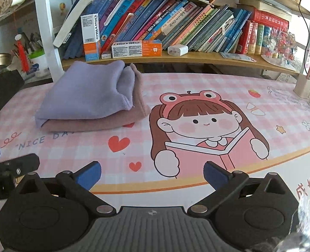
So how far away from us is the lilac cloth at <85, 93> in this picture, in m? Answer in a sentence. The lilac cloth at <85, 93> is at a depth of 0.275 m.
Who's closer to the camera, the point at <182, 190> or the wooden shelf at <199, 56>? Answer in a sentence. Of the point at <182, 190> and the wooden shelf at <199, 56>, the lower depth value goes to the point at <182, 190>.
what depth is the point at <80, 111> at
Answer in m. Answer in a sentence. The point at <80, 111> sits 0.237 m from the camera.
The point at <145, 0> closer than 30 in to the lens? Yes
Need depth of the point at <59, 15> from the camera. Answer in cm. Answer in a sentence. From where the picture was taken, the point at <59, 15> is about 38.5 cm away.
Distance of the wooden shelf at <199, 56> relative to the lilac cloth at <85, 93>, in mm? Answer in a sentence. The direct distance between the lilac cloth at <85, 93> and the wooden shelf at <199, 56> works out to 349 mm.
